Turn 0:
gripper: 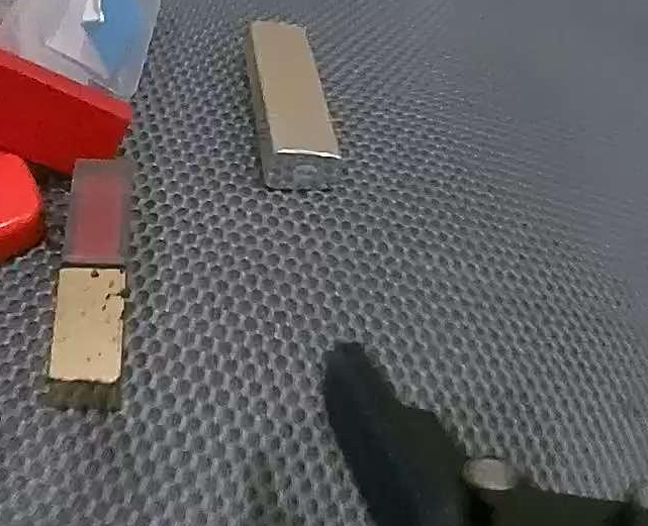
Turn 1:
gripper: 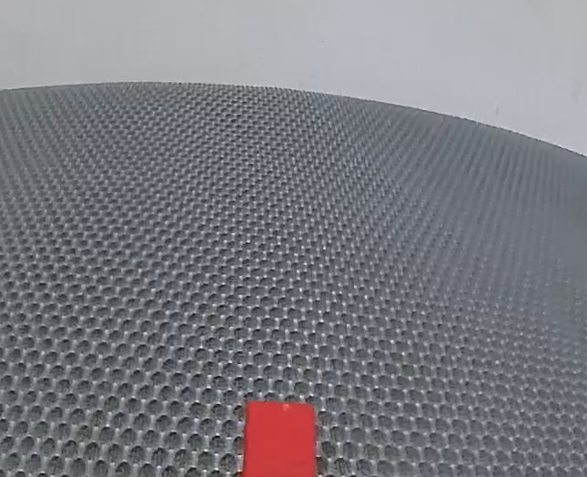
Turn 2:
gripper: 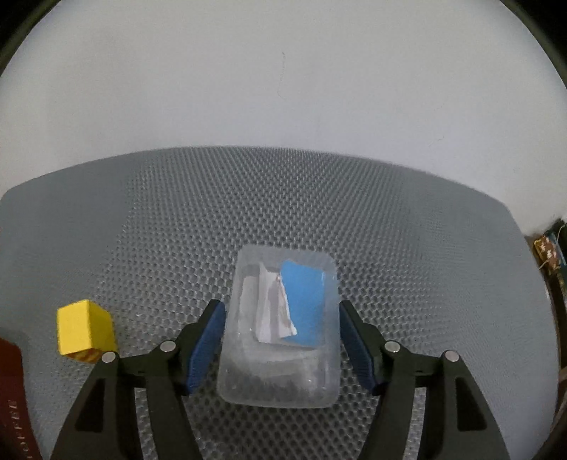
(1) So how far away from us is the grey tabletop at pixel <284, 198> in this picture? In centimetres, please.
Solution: Approx. 21.8 cm.
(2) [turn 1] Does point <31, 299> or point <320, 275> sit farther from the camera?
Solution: Point <320, 275>.
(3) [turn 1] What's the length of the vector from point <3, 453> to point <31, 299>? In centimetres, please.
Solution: Approx. 7.1 cm.
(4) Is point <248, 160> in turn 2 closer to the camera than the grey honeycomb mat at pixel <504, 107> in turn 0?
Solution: Yes.
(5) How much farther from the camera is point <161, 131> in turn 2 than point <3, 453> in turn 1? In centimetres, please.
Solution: 11.7 cm.
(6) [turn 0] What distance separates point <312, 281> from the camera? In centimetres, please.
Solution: Approx. 23.6 cm.
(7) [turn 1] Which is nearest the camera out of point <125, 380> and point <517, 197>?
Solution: Point <125, 380>.
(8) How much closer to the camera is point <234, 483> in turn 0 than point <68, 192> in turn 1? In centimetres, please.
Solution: 7.3 cm.
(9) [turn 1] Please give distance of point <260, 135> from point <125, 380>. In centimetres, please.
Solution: Approx. 20.8 cm.
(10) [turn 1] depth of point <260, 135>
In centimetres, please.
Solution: Approx. 34.2 cm.
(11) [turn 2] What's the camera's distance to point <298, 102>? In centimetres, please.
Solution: Approx. 23.8 cm.
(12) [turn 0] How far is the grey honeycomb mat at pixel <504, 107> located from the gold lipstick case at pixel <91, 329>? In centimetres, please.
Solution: Approx. 24.8 cm.
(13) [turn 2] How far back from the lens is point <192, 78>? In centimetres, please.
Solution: Approx. 20.1 cm.
